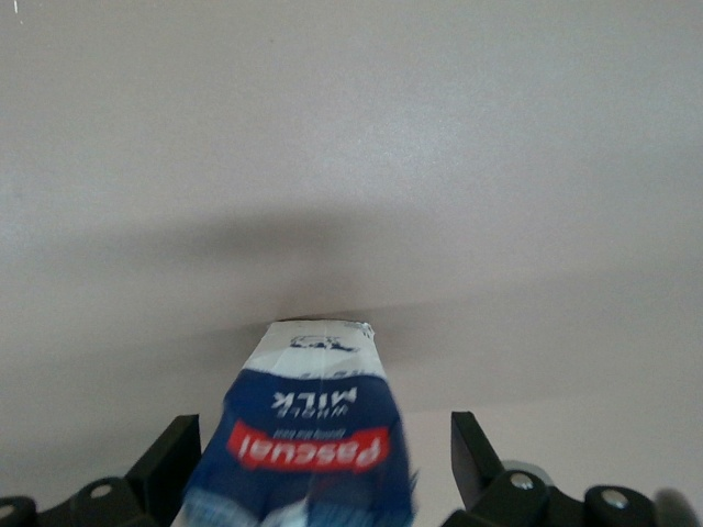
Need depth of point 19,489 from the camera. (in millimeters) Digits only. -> 319
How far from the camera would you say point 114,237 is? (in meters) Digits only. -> 0.290
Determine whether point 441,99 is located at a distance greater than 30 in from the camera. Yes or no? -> no
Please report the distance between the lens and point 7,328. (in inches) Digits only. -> 11.7
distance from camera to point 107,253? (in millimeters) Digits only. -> 291
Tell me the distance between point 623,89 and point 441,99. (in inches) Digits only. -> 4.9
